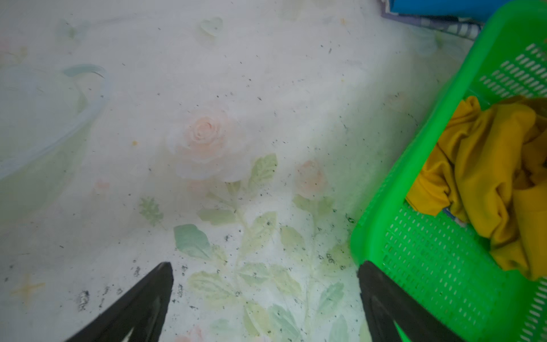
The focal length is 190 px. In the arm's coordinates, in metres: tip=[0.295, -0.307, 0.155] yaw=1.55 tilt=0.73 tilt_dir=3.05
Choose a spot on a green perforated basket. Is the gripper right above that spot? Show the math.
Green perforated basket: at (432, 254)
Spot straight below the gripper: (257, 242)
Error right in the picture ≈ 0.219 m
Error up in the picture ≈ -0.015 m
Picture right, in the arm's axes = (cos(yaw), sin(yaw)) = (cos(1.55), sin(1.55)) = (0.021, 1.000)
Picture up, in the arm's axes = (-sin(yaw), cos(yaw)) = (-1.000, 0.021)
Move = error right · picture right + error up · picture up = 0.219 · (0.021, 1.000) + (-0.015) · (-1.000, 0.021) = (0.020, 0.219) m
New position = tip + move = (0.295, -0.307) + (0.020, 0.219) = (0.315, -0.088) m
Distance to move = √(0.020² + 0.219²) = 0.220 m
Lined up (within 0.02 m)? 0.220 ≥ 0.02, so no
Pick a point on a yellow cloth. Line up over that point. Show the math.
Yellow cloth: at (483, 173)
Spot straight below the gripper: (257, 242)
Error right in the picture ≈ 0.229 m
Error up in the picture ≈ 0.066 m
Picture right, in the arm's axes = (cos(yaw), sin(yaw)) = (cos(1.55), sin(1.55)) = (0.021, 1.000)
Picture up, in the arm's axes = (-sin(yaw), cos(yaw)) = (-1.000, 0.021)
Move = error right · picture right + error up · picture up = 0.229 · (0.021, 1.000) + 0.066 · (-1.000, 0.021) = (-0.061, 0.230) m
New position = tip + move = (0.295, -0.307) + (-0.061, 0.230) = (0.234, -0.077) m
Distance to move = √((-0.061)² + 0.230²) = 0.238 m
Lined up before moving (within 0.02 m)? 0.238 ≥ 0.02, so no
